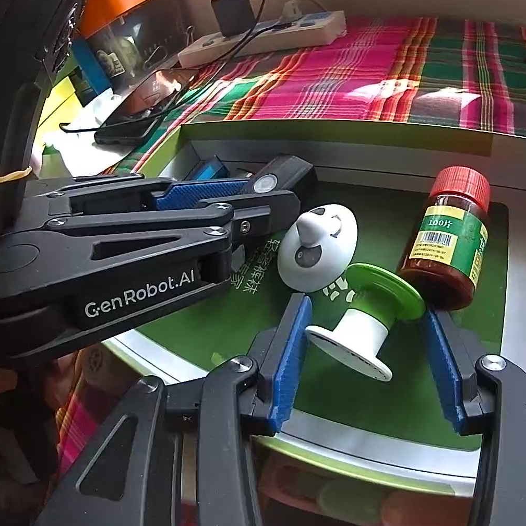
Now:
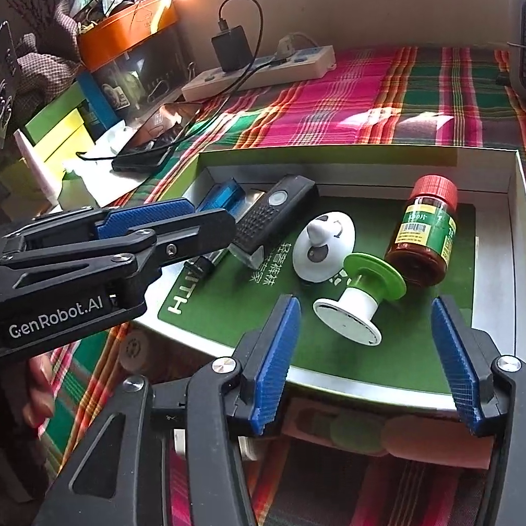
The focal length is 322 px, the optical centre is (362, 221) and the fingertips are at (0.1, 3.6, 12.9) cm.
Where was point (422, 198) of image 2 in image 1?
[447, 196]
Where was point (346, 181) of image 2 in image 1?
[350, 165]
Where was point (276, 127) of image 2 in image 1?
[274, 96]
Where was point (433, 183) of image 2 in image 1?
[461, 177]
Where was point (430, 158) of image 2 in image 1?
[455, 143]
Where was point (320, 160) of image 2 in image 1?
[322, 138]
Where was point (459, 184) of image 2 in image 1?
[492, 179]
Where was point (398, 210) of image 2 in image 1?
[413, 208]
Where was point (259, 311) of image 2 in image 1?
[238, 325]
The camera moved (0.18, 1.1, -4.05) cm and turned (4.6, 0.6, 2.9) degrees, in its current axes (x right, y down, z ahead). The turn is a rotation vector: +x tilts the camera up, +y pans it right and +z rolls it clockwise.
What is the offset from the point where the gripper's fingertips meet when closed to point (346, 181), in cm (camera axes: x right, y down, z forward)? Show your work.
Same point in image 1: (350, 165)
Lens distortion: small
Corrected for the turn = (350, 165) rotated by (-4.6, -0.6, -2.9) degrees = (345, 192)
Disparity in y = 192 − 181 = 11 px
Pixels from centre = 192 − 221 = -29 px
Depth = (focal length × move down − pixels from centre × move ahead) / disparity = (322 × 1.1 − (-29) × (-4.05)) / 11 = (354.2 − 117.45) / 11 = 236.75 / 11 = 21.5 cm
Right of the camera = (x − centre x) × depth / focal length = (346 − 362) × 21.5 / 322 = -1.1 cm
Down from the camera = (y − centre y) × depth / focal length = (181 − 221) × 21.5 / 322 = -2.7 cm
Offset = (right, down, depth) − fingertips = (-1.1, -2.7, 21.5) − (0.1, 3.6, 12.9) = (-1.2, -6.3, 8.6) cm
Between the fingers? no
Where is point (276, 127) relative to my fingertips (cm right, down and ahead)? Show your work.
Same point in image 1: (274, 96)
Lens distortion: too large to triangulate
Estimated depth ≈ 31.2 cm
Right of the camera ≈ -8.8 cm
Down from the camera ≈ -9.7 cm
Offset = (right, down, depth) − fingertips = (-8.8, -9.7, 31.2) − (0.1, 3.6, 12.9) = (-8.9, -13.3, 18.3) cm
Between the fingers? no
